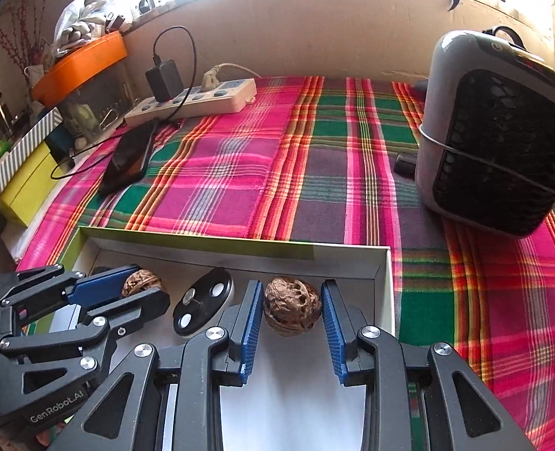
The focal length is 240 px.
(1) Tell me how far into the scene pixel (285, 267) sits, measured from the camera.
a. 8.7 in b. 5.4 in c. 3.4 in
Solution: b
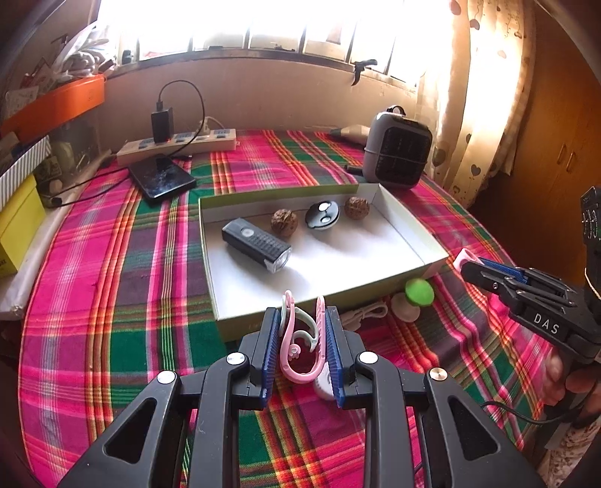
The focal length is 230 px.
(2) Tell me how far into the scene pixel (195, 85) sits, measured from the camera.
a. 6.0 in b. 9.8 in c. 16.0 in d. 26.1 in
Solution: c
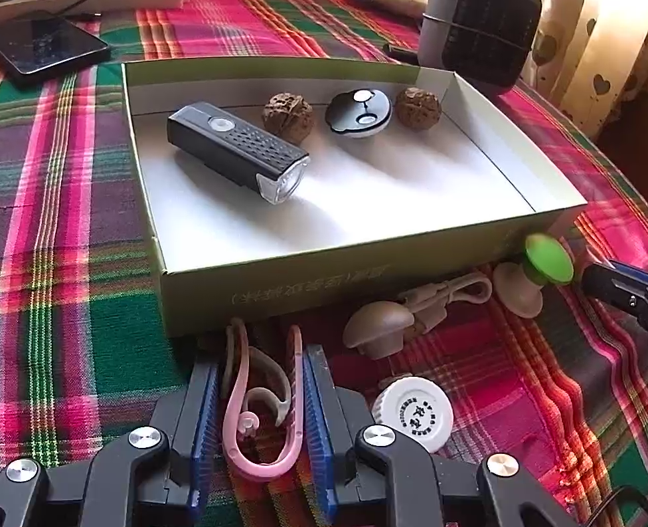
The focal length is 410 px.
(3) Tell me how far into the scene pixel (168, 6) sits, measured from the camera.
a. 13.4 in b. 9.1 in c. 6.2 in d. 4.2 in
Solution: a
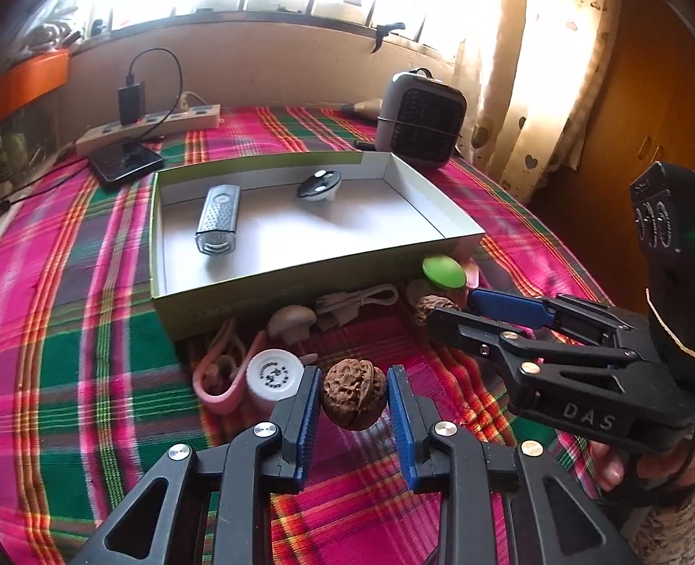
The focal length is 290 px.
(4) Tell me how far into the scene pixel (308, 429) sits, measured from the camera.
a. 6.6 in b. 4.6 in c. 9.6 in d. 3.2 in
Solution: d
